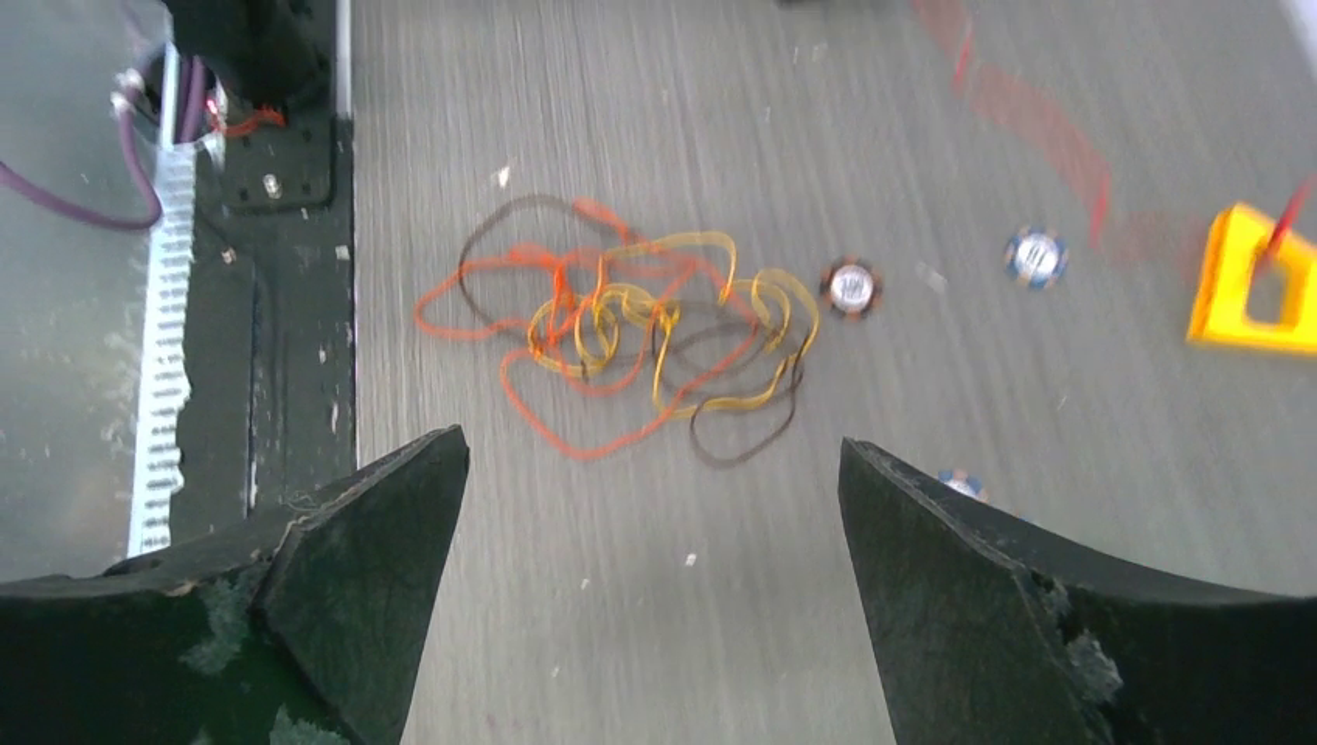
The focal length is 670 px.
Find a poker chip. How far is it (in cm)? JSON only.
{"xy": [1035, 249], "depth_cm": 44.8}
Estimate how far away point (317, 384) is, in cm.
41.1
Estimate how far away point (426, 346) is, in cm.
42.0
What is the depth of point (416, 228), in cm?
44.2
